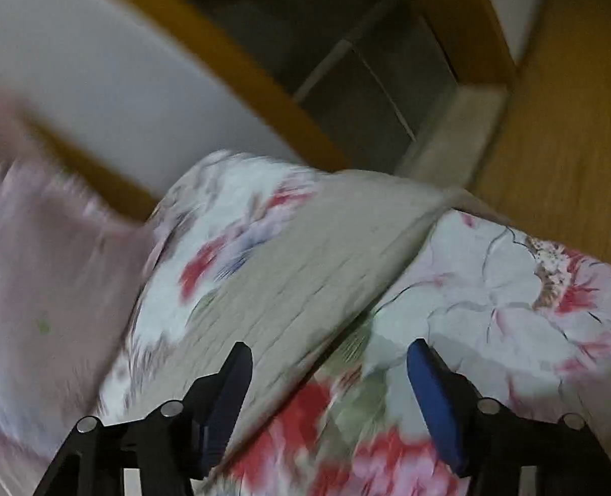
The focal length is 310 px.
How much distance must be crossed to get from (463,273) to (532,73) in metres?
1.313

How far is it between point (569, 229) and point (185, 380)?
2.850 ft

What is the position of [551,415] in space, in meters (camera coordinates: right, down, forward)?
(0.079, 0.053, 0.066)

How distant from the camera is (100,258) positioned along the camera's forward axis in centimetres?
30.8

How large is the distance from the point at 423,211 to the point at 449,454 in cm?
11.0

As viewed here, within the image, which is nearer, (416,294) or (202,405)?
(202,405)

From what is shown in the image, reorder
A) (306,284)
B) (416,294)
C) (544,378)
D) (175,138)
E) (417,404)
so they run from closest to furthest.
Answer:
(544,378)
(417,404)
(416,294)
(306,284)
(175,138)

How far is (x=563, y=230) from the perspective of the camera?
0.597 m

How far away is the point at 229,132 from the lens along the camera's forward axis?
47.8cm

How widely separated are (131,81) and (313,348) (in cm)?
43.5

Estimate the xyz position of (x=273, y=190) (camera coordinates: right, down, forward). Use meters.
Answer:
(-0.027, -0.047, 0.255)

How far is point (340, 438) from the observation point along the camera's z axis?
10.9 centimetres

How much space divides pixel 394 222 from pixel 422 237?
0.67 inches

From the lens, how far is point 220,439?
0.252 feet

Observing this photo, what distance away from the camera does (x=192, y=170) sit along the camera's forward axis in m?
0.403

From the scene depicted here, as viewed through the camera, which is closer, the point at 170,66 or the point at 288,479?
the point at 288,479

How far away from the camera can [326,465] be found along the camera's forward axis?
0.106 metres

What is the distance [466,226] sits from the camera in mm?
128

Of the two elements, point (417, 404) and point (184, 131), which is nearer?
point (417, 404)

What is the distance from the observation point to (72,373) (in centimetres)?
29.0

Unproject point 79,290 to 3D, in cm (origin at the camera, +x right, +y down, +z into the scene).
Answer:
(-26.0, 4.2, 28.7)

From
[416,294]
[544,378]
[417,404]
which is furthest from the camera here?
[416,294]

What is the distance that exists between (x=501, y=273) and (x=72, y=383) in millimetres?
455
